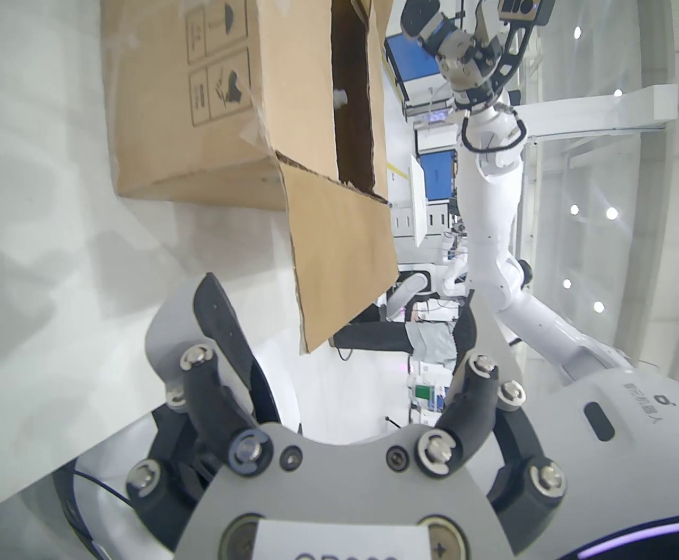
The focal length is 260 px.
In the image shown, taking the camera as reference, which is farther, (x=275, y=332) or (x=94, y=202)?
(x=275, y=332)

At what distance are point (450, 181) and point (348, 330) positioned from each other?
682.0cm

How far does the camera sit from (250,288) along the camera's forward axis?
1.149ft

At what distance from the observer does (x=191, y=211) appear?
268 millimetres

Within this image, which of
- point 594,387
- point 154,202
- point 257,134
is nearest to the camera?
point 257,134

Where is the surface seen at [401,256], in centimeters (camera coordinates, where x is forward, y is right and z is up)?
(328.4, 72.9, 30.8)

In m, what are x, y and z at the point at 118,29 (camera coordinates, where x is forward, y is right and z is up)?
(0.166, -0.171, 0.187)

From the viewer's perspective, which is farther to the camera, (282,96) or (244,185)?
(244,185)

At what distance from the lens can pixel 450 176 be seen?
7.120 meters

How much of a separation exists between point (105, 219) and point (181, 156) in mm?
97

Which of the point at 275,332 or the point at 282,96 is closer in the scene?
the point at 282,96

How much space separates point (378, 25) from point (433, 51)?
0.304 feet

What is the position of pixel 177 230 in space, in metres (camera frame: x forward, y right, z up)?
(0.254, -0.173, 0.051)

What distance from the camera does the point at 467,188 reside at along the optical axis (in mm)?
461

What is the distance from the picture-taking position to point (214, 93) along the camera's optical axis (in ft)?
0.473

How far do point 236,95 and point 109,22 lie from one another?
0.156 meters

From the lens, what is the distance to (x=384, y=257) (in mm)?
360

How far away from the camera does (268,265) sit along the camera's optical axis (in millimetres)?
386

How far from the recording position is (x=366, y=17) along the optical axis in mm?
305

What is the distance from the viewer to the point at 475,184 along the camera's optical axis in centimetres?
44.5

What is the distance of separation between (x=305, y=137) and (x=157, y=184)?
0.387ft

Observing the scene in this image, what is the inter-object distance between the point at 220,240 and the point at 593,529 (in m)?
0.564

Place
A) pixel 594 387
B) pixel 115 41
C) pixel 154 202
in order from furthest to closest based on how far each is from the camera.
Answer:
pixel 594 387 > pixel 154 202 > pixel 115 41
